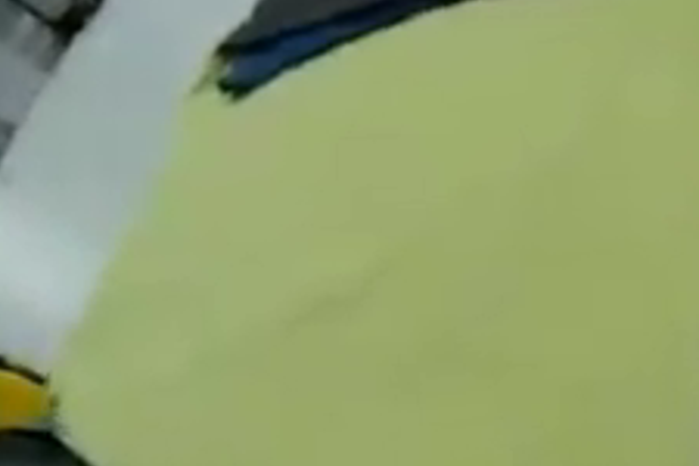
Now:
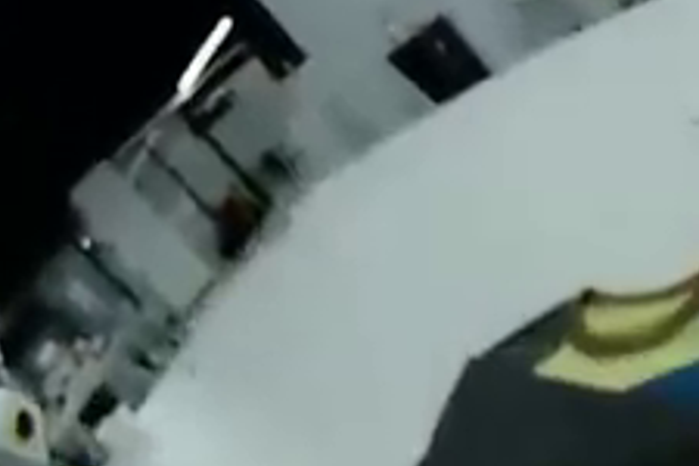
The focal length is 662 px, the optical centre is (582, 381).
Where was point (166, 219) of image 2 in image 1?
[6, 42]
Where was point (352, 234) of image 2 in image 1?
out of view
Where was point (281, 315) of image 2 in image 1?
[76, 88]
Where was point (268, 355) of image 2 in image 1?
[58, 131]
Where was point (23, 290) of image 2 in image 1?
out of view
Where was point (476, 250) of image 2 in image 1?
out of view
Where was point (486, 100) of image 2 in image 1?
out of view
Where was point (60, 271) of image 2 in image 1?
out of view
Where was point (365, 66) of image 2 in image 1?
out of view
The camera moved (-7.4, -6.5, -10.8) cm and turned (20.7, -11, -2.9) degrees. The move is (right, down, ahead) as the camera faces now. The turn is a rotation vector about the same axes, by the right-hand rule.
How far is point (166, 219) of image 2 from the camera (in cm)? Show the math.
In image 1: (6, 42)
Lens distortion: too large to triangulate
Estimated depth: about 621.4 cm
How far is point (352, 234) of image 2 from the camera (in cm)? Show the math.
In image 1: out of view, so can't triangulate
Estimated depth: about 119.0 cm
